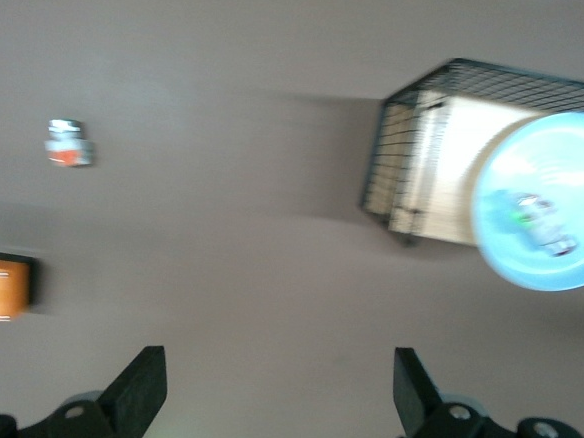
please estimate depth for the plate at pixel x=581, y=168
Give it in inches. 15.6 inches
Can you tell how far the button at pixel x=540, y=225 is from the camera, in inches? 14.8 inches
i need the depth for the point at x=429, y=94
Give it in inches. 14.9 inches
